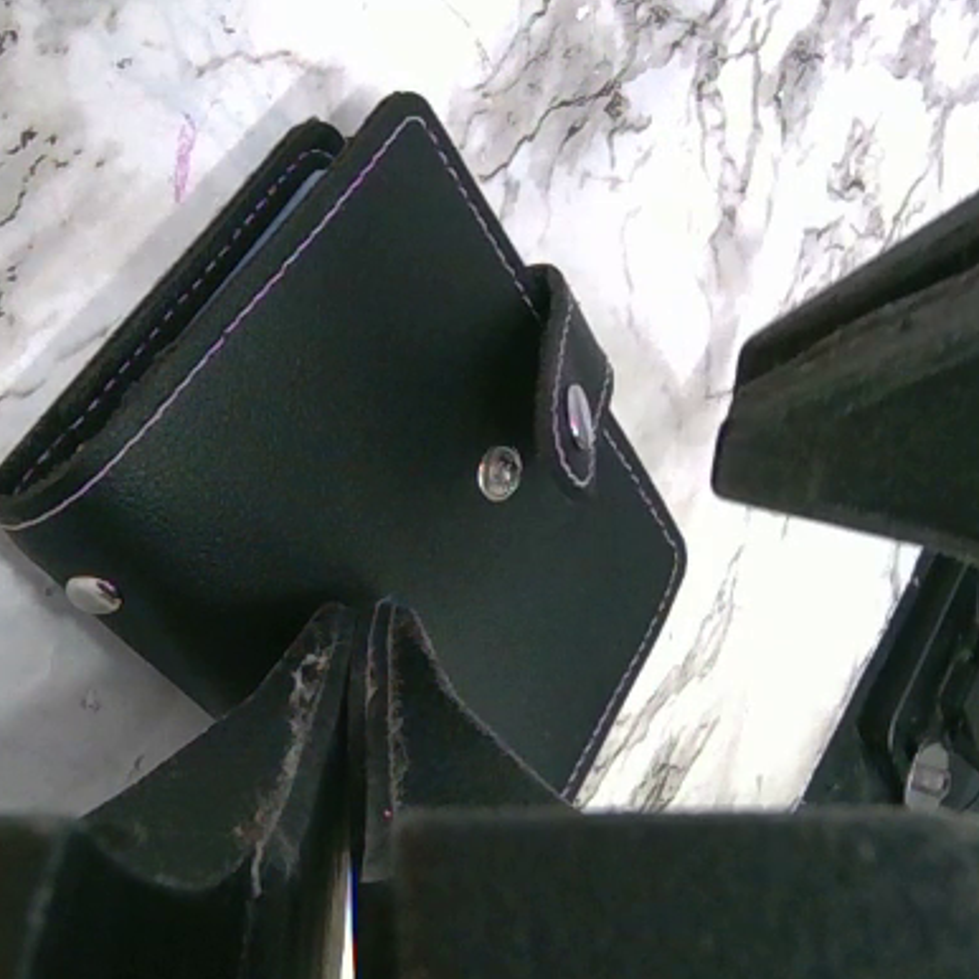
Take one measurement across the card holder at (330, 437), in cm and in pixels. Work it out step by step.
Actual size ~ 7.9 cm
Edge pixels: (214, 711), (571, 302)
Size in the image = sqrt((571 - 214)**2 + (711 - 302)**2) = 543 px
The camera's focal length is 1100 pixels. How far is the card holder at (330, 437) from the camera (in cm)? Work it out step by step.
Depth = focal length * actual size / size in the image = 1100 * 7.9 / 543 = 16.0 cm
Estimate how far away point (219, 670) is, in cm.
14.0
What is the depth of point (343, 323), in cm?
14.4
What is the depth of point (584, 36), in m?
0.197
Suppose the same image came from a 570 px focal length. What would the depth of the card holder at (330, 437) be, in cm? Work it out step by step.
Depth = focal length * actual size / size in the image = 570 * 7.9 / 543 = 8.3 cm
